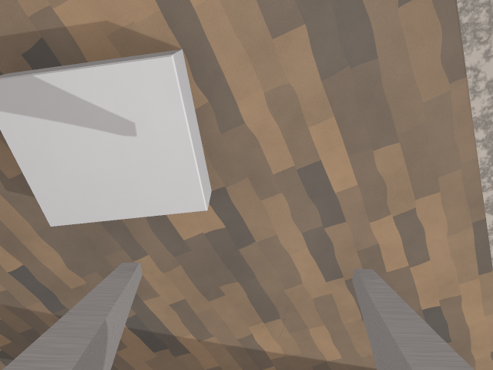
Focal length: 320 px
Question: How far the fingers are from the spot at pixel (367, 2)? (in centimeters)
Answer: 16

Question: For the box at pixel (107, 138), give the up-or-down offset from the gripper's boresight in the wrist image. (in centimeters)
Answer: up 3

Question: Want to know: the spot at pixel (213, 356) or the spot at pixel (398, 278), nearer the gripper tips?
Answer: spot at pixel (398, 278)

Question: How much left-right adjustment before the fingers are lined up with the box? (in centimeters)
Answer: left 8

Question: Tool tip moves 4 centimeters along its heading. Still short of the box afterwards?
Answer: Yes.

